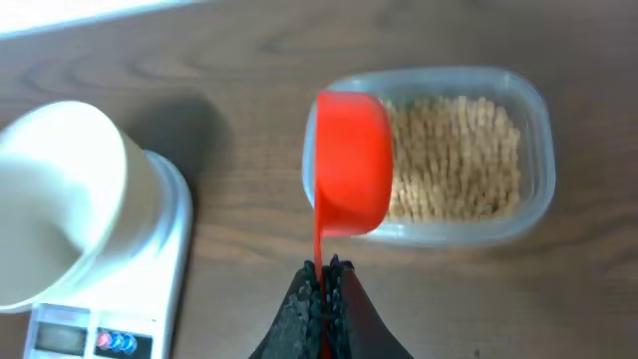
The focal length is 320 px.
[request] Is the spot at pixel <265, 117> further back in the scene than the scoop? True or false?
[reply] true
